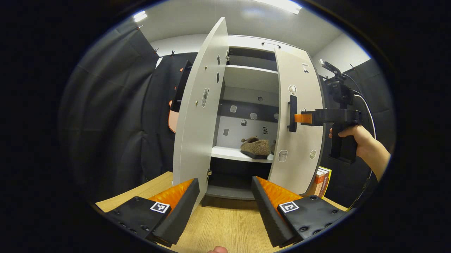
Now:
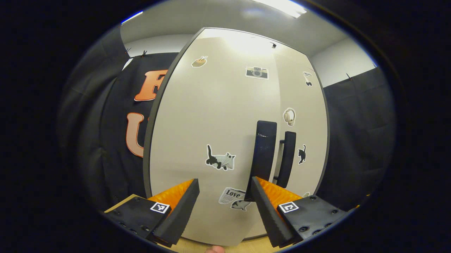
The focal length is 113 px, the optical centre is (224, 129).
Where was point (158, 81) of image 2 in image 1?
hidden
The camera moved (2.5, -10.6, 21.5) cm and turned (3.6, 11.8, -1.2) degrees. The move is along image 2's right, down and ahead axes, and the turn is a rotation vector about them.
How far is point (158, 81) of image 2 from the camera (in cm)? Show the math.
Same point in image 1: hidden, so can't triangulate
Estimated depth ≈ 64.7 cm
